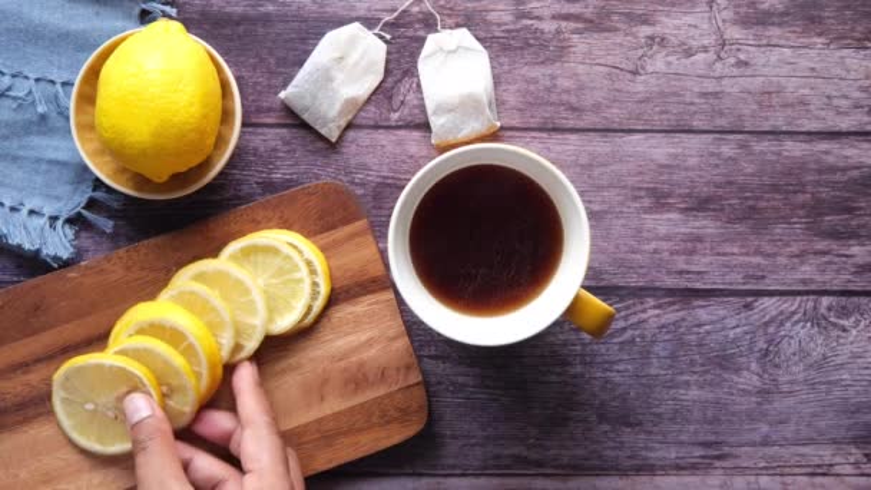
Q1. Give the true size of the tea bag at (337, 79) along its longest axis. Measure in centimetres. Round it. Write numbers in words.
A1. Six centimetres.

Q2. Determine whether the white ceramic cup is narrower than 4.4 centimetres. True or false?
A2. False.

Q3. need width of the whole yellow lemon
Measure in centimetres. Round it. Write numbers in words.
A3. Six centimetres.

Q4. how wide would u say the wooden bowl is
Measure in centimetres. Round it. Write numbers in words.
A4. Eight centimetres.

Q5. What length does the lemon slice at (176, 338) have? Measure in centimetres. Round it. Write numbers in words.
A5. Five centimetres.

